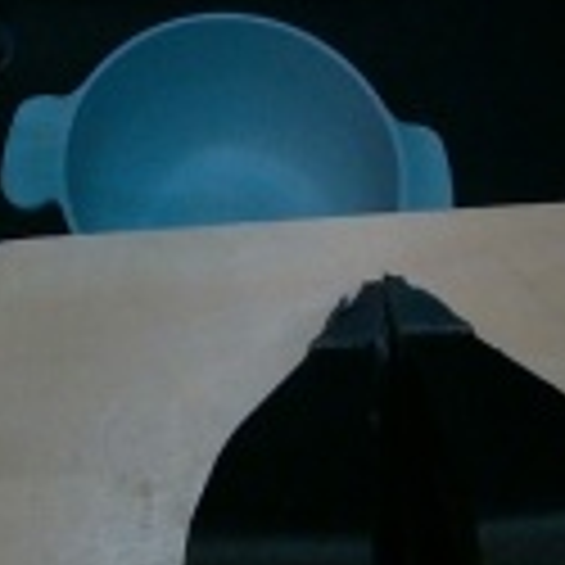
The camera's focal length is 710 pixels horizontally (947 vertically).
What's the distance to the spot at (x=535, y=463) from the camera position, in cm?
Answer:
The depth is 8.0 cm.
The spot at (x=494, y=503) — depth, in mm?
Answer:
Somewhere near 75 mm.
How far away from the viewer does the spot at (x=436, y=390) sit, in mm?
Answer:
98 mm.
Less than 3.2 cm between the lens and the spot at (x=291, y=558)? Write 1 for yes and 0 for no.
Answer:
0
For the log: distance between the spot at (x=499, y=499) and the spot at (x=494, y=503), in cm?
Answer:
About 0.1 cm apart.
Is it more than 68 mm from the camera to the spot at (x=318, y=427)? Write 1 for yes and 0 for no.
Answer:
1
